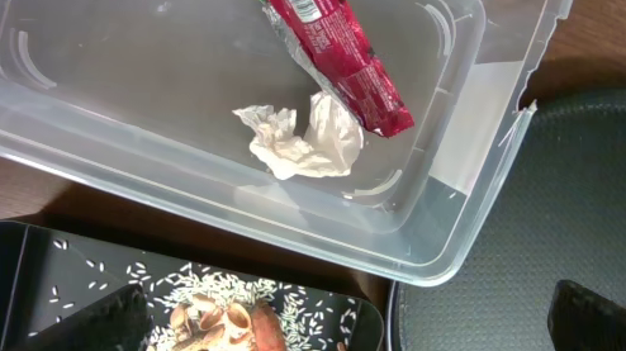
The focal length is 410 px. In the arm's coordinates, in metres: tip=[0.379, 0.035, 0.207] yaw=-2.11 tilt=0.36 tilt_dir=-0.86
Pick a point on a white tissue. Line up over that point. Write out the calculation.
White tissue: at (319, 156)
Where the gripper would land: (319, 177)
Error right in the image ≈ 0.001 m
Error up in the image ≈ 0.014 m
Image right, in the arm's axes = (cos(yaw), sin(yaw)) = (cos(-2.11), sin(-2.11)) = (-0.513, -0.858)
Image up, in the arm's axes = (-sin(yaw), cos(yaw)) = (0.858, -0.513)
Move = error right · image right + error up · image up = 0.001 · (-0.513, -0.858) + 0.014 · (0.858, -0.513) = (0.011, -0.008) m
Goal = tip + move = (0.379, 0.035) + (0.011, -0.008) = (0.390, 0.027) m
Distance to move = √(0.011² + (-0.008)²) = 0.014 m
Lined up before the move (within 0.02 m)? 0.014 < 0.02, so yes
